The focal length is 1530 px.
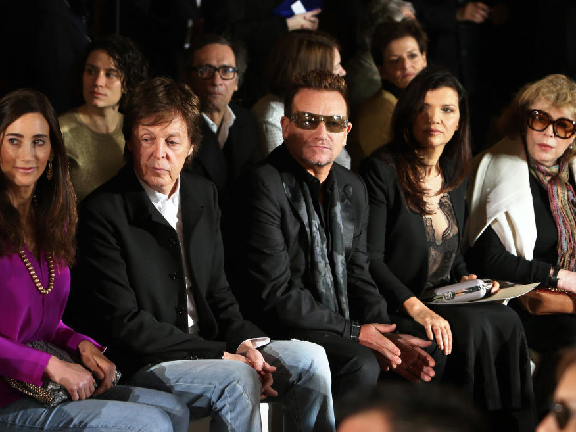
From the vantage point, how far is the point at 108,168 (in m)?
6.54

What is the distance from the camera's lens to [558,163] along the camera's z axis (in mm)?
7539

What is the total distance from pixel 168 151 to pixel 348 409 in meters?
2.99

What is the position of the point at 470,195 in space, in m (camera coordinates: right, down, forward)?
(0.88, -0.10, 7.42)

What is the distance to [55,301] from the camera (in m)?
4.62

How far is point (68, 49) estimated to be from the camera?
23.6 feet

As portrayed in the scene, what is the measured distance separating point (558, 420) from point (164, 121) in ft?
10.1

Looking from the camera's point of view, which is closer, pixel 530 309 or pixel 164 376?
pixel 164 376

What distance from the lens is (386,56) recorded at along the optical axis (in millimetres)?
8611

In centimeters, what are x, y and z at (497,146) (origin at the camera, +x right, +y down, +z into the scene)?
(103, -34, 754)

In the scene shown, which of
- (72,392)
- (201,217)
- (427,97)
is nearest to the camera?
(72,392)

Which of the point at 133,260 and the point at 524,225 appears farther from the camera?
the point at 524,225

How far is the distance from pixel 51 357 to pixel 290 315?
147 centimetres

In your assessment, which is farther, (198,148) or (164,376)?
(198,148)

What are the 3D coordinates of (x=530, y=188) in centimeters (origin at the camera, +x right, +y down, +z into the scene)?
(117, -13, 739)

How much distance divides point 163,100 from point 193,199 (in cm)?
37

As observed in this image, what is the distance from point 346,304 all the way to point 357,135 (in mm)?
2309

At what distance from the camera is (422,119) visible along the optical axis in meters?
6.72

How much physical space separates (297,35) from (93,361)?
11.7 ft

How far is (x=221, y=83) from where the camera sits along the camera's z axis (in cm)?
753

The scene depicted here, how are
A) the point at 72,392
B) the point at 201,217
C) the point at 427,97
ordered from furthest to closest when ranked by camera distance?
the point at 427,97 → the point at 201,217 → the point at 72,392

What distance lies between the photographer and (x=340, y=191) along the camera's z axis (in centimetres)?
611

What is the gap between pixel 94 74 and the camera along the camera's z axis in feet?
22.0
